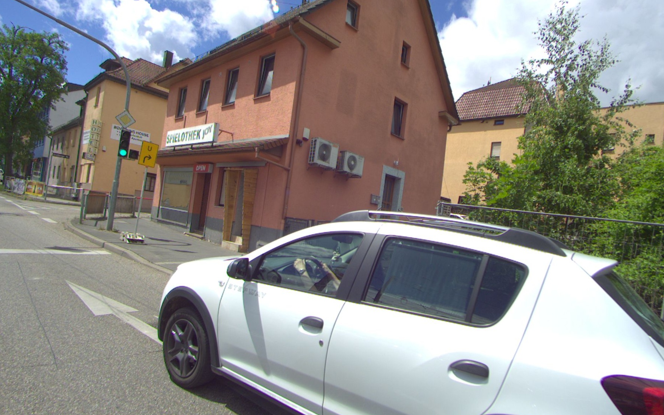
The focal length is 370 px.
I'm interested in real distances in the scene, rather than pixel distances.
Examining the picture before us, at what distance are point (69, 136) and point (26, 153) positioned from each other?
13.3ft

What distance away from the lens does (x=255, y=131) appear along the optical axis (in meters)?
12.1

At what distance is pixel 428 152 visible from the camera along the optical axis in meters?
15.9

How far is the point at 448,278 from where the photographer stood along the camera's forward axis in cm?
287

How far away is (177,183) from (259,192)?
6366 millimetres

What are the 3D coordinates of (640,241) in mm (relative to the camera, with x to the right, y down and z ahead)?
(5378, 570, 6297)

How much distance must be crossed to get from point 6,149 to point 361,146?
32740mm

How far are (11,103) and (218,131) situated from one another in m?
27.6

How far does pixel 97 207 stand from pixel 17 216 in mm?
2540

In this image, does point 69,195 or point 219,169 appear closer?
point 219,169

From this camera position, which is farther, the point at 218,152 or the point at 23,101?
the point at 23,101

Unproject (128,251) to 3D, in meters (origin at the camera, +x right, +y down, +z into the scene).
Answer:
(-4.77, 0.99, 8.87)

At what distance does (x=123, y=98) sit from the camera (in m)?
26.8

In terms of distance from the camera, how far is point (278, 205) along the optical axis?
35.1 feet

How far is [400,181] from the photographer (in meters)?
14.6

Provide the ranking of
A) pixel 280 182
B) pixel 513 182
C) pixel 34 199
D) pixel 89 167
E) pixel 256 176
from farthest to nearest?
pixel 89 167, pixel 34 199, pixel 256 176, pixel 280 182, pixel 513 182

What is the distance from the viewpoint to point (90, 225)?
518 inches

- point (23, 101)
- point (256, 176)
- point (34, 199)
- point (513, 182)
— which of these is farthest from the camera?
point (23, 101)

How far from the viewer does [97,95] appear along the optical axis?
2755 cm

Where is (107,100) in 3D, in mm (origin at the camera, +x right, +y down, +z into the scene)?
(-15321, -6996, 26107)

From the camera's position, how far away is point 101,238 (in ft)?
33.4

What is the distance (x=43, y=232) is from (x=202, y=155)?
4963mm

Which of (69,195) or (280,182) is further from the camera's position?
(69,195)
